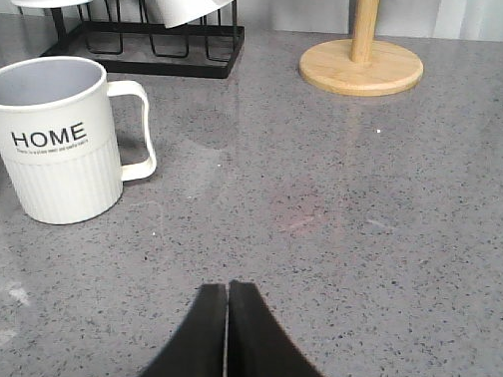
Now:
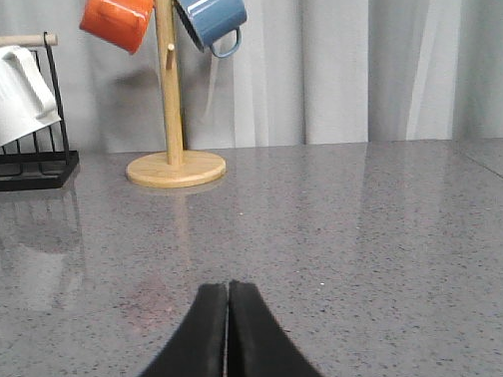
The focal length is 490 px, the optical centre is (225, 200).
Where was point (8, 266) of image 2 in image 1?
[179, 187]
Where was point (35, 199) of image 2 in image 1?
[199, 91]
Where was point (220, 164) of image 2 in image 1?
[416, 67]
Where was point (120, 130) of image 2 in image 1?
[293, 2]
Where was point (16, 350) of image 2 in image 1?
hidden
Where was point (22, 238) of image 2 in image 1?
[190, 149]
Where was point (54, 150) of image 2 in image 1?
[221, 22]
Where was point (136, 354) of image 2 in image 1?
[320, 349]
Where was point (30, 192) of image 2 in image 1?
[195, 82]
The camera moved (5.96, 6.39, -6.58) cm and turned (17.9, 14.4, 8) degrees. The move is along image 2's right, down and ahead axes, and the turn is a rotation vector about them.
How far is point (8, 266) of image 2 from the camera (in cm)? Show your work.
Match in image 1: (179, 187)
Lens distortion: small
With the camera's turn undone = (179, 187) rotated by (-17.9, -14.4, -8) degrees = (53, 365)
Parallax in y = 365 - 266 = 99 px
Pixels from centre = 365 - 200 = 165 px
Depth = (focal length * move down - pixels from centre * move ahead) / parallax = (490 * 6.39 - 165 * (-6.58)) / 99 = (3131.1 - (-1085.7)) / 99 = 4216.8 / 99 = 42.6 cm
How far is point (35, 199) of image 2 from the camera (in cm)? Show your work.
Match in image 1: (199, 91)
Lens distortion: small
With the camera's turn undone = (199, 91) rotated by (-17.9, -14.4, -8) degrees = (67, 259)
Parallax in y = 259 - 199 = 60 px
Pixels from centre = 259 - 200 = 59 px
Depth = (focal length * move down - pixels from centre * move ahead) / parallax = (490 * 6.39 - 59 * (-6.58)) / 60 = (3131.1 - (-388.22)) / 60 = 3519.32 / 60 = 58.7 cm
